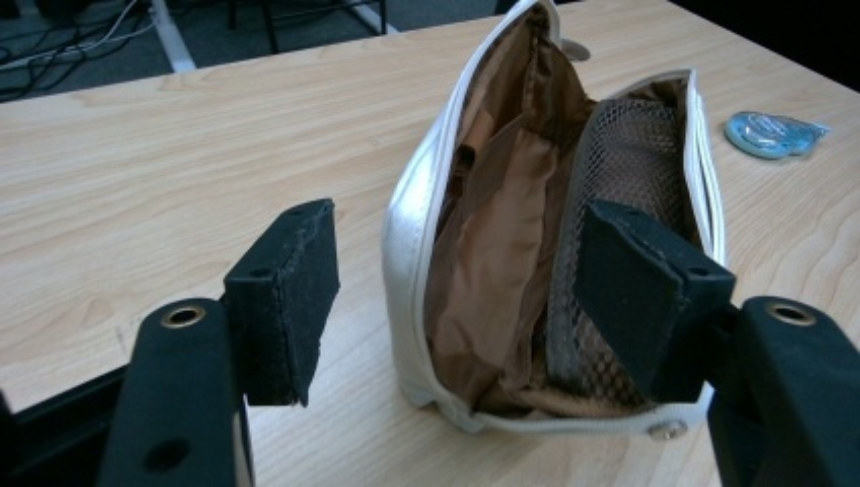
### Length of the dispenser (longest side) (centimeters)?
about 7.9 centimeters

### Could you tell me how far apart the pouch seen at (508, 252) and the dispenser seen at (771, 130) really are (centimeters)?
about 27.3 centimeters

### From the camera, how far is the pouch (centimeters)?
about 24.7 centimeters

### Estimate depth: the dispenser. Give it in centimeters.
about 35.2 centimeters

